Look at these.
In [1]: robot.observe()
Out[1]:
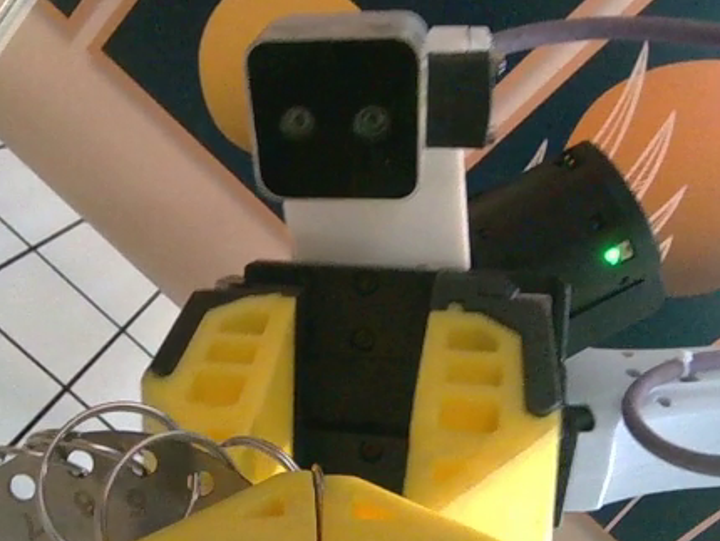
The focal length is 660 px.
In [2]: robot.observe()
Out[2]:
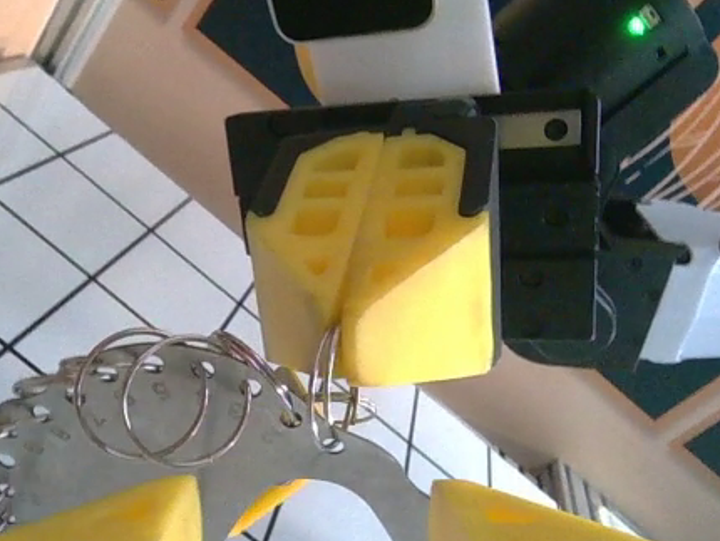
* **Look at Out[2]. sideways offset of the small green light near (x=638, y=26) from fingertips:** 10.8 cm right
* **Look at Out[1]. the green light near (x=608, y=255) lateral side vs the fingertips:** right
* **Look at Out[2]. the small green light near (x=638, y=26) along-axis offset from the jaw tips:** 16.3 cm
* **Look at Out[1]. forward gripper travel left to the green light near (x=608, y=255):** 14.0 cm
